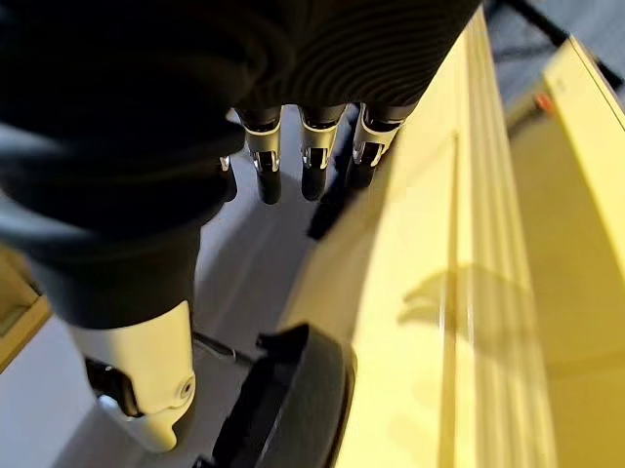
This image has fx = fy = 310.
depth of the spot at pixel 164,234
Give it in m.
about 0.05 m
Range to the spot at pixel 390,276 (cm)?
about 23 cm
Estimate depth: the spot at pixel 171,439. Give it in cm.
about 9 cm
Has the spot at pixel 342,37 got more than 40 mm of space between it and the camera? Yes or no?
yes
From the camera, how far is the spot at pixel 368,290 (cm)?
about 26 cm
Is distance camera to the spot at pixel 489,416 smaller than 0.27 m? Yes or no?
yes
